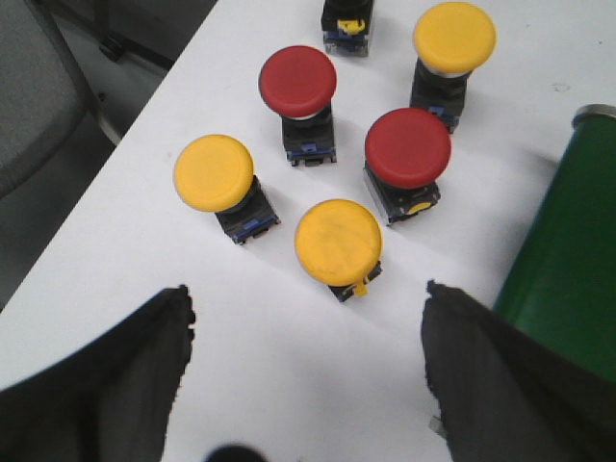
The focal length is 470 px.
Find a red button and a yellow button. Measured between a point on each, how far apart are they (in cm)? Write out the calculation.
Red button: at (298, 74), depth ≈ 22.9 cm
Yellow button: at (213, 175), depth ≈ 21.9 cm
Difference in the image plane ≈ 6.3 cm
Depth difference = 22.9 − 21.9 = 1.0 cm
Straight-line distance = √(difference in the image plane² + depth difference²) = √(6.3² + 1.0²) = 6.4 cm
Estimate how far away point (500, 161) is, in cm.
28.2
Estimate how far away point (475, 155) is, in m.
0.28
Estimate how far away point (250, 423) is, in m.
0.26
